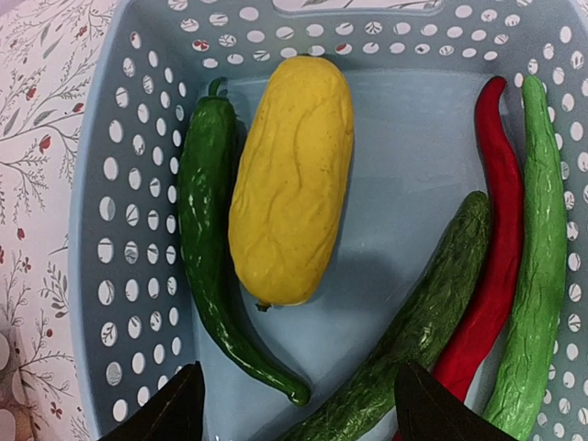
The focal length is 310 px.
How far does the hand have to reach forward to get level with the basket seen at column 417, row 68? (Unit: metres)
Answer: Around 0.12 m
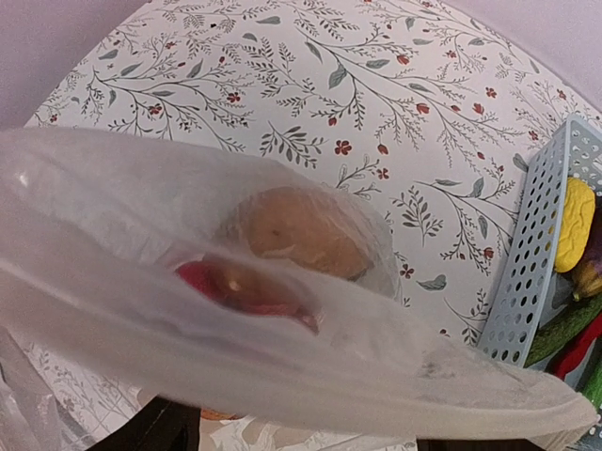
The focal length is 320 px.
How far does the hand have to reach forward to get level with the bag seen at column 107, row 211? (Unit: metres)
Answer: Around 0.18 m
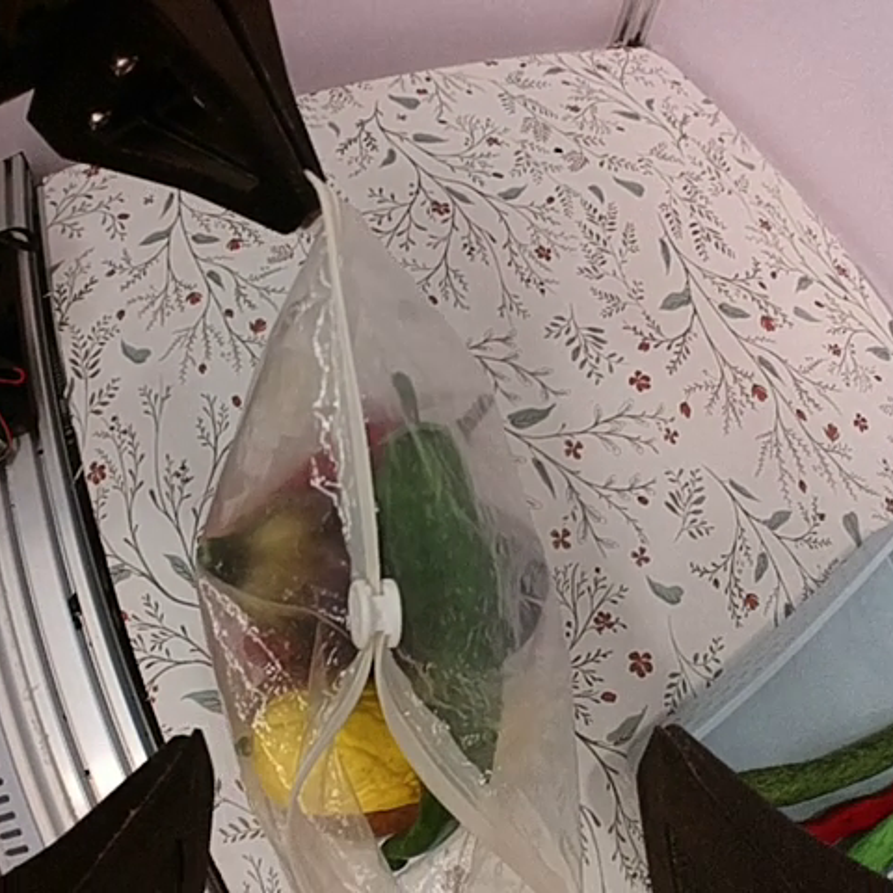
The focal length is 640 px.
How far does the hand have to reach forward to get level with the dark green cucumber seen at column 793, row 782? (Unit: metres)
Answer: Around 0.12 m
